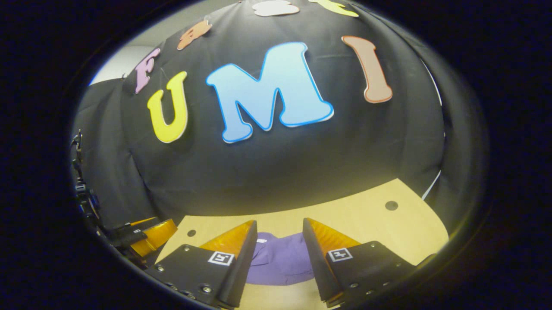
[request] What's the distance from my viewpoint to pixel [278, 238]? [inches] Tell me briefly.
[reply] Measured from the camera, pixel [278, 238] is 14.9 in away.
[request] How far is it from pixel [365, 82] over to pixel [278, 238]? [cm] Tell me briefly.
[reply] Pixel [278, 238] lies at a distance from pixel [365, 82] of about 64.7 cm.
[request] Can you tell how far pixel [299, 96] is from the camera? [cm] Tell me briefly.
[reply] From the lens, pixel [299, 96] is about 35.8 cm away.
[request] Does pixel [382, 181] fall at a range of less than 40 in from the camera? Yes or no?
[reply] Yes
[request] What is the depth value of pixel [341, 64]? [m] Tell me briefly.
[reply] Pixel [341, 64] sits 0.307 m from the camera.
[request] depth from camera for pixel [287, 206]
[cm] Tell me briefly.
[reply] The z-distance from the camera to pixel [287, 206] is 54.0 cm.
